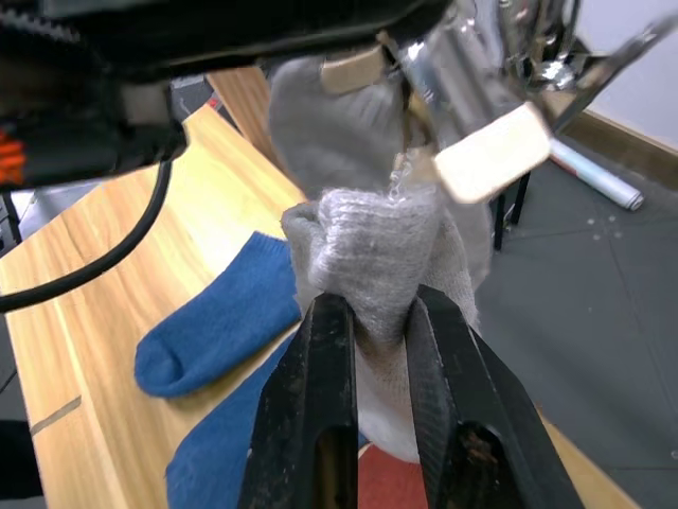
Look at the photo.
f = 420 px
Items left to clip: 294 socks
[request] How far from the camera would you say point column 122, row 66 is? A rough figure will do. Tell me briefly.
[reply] Point column 122, row 66 sits about 8cm away.
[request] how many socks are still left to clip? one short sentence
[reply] There are 294 socks left to clip.
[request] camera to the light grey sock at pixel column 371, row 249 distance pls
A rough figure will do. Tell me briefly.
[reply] Around 8cm.
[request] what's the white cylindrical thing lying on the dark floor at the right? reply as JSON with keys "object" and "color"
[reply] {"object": "tube-shaped item, exact type unclear", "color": "white"}
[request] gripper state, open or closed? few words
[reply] Closed on grey fabric
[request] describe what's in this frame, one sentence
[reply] A black two-finger gripper pinches a light grey knit sock near metal clips, with another grey fabric item behind it and blue socks and a red item on a wooden surface below.
